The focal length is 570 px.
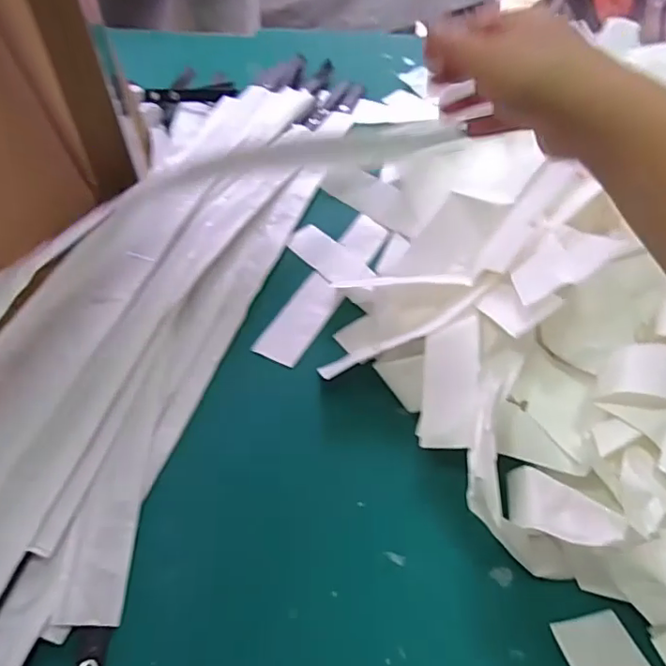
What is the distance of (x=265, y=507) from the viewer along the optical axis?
0.442 m

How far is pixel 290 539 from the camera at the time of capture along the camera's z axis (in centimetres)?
42.6

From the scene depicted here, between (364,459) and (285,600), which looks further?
(364,459)

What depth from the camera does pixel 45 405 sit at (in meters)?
0.444

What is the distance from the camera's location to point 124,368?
48.9 cm

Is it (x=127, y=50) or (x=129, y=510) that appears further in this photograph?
(x=127, y=50)

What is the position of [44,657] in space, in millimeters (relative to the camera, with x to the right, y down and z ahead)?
(-188, 211, 371)

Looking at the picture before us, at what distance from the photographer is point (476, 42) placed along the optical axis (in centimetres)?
30.6

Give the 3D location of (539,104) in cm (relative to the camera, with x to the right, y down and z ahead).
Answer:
(10.4, -11.5, 28.5)

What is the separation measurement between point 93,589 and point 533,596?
30.6 centimetres

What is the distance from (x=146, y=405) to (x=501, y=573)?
12.18 inches

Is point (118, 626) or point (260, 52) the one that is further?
point (260, 52)

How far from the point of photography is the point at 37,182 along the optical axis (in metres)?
0.621

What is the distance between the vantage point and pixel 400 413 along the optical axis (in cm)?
48.3

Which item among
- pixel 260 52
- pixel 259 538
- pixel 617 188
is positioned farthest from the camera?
pixel 260 52

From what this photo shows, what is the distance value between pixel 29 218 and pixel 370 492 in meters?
0.470

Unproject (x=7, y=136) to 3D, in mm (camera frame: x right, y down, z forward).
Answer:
(-333, -201, 582)

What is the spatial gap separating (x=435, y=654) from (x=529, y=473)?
0.136 m

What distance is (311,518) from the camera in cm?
43.8

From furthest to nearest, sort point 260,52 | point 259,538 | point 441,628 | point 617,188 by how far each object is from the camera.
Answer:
point 260,52 > point 259,538 > point 441,628 > point 617,188

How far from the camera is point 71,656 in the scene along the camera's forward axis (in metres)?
0.373

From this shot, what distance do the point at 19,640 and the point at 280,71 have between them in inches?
32.74

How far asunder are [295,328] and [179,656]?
29.5cm
